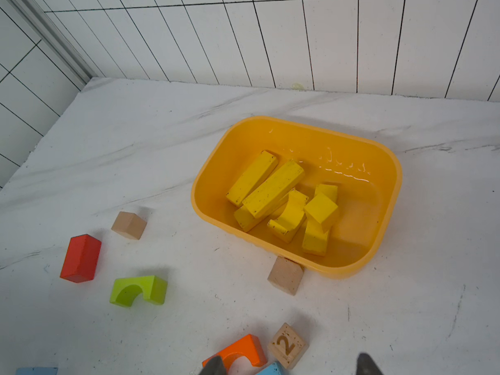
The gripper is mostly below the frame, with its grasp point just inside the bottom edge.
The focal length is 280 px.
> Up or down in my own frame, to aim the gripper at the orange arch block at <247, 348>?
Down.
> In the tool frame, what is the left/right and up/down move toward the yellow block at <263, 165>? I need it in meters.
0.038m left and 0.038m down.
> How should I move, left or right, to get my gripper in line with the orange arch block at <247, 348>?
Left.
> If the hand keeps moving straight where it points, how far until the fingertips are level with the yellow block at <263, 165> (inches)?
13.3in.
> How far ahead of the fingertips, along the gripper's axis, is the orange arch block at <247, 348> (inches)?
5.5in.
